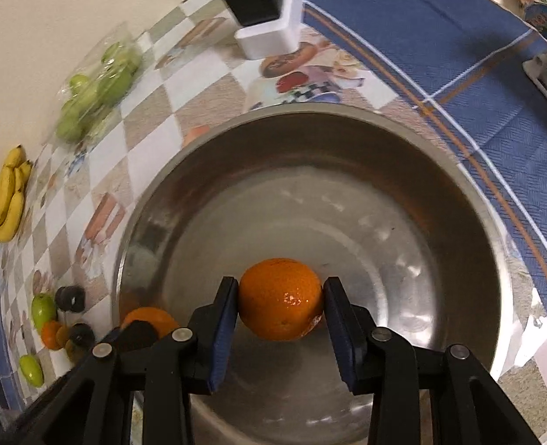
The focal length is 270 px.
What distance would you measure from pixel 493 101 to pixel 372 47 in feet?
0.341

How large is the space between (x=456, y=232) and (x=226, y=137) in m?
0.142

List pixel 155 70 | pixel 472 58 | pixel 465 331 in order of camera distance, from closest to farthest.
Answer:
pixel 465 331 → pixel 472 58 → pixel 155 70

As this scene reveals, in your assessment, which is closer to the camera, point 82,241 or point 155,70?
point 82,241

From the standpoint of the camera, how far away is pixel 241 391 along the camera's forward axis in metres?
0.147

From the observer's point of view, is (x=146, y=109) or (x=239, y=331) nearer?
(x=239, y=331)

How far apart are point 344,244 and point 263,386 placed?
100 mm

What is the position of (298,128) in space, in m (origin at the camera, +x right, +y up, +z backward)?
(0.014, 0.053, -0.145)

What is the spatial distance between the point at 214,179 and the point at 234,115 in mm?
58

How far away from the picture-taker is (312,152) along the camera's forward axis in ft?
0.501

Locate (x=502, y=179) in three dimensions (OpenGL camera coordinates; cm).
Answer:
(14.0, 2.5, -11.8)

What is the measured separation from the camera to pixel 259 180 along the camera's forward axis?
17.2 cm

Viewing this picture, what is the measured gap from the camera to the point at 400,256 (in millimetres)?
133

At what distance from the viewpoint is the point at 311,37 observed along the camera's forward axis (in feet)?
0.639

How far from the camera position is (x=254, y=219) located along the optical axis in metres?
0.170

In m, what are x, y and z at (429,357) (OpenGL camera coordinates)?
(0.051, -0.045, -0.070)

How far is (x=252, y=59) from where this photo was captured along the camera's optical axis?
210 mm

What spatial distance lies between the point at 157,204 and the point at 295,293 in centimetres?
12.4

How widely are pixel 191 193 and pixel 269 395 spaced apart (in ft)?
0.479

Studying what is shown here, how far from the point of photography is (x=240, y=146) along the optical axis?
0.164 meters

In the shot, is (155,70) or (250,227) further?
(155,70)

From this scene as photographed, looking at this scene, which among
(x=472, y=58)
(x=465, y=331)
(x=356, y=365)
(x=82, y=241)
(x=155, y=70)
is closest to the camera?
(x=356, y=365)

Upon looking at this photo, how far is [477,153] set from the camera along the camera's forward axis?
5.00 inches
